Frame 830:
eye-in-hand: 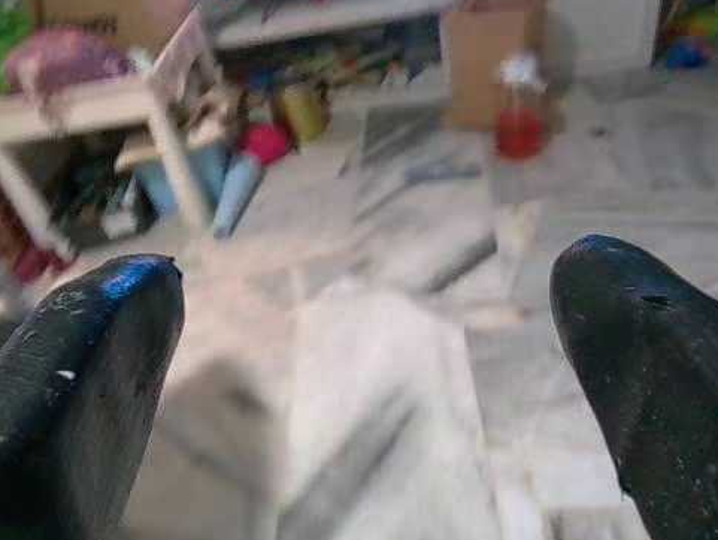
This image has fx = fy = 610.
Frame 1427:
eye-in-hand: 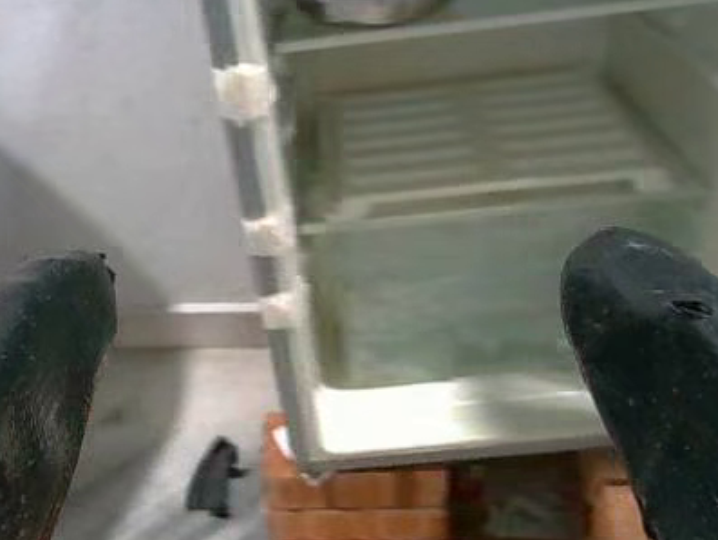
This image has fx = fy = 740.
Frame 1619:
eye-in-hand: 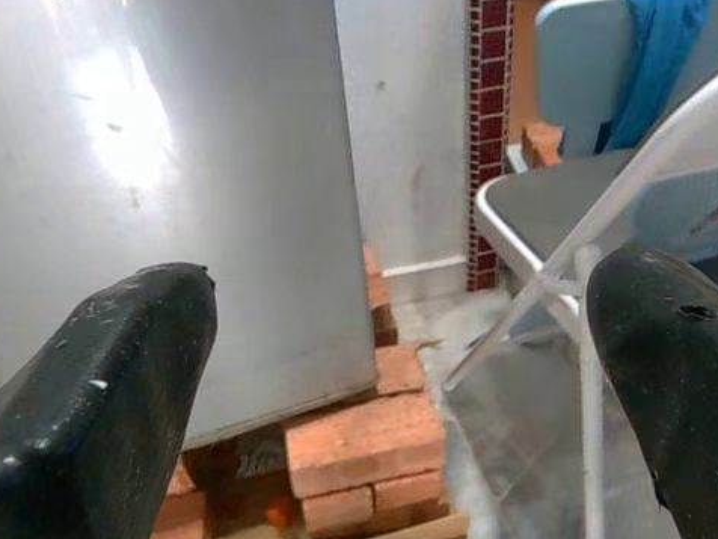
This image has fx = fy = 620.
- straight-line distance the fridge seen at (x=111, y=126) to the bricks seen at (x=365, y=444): 49.0 centimetres
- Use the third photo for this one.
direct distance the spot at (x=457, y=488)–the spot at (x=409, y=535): 13.1 centimetres
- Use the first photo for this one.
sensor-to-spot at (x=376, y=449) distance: 96.2 centimetres
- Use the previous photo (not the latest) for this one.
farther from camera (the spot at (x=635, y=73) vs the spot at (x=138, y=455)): the spot at (x=138, y=455)
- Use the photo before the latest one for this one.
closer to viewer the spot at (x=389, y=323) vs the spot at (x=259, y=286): the spot at (x=259, y=286)
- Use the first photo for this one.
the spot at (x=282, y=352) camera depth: 114.6 centimetres
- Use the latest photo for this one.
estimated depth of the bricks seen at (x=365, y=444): 79.5 centimetres
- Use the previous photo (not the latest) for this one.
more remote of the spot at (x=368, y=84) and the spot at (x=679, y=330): the spot at (x=368, y=84)
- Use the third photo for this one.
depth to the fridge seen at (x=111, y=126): 53.6 centimetres
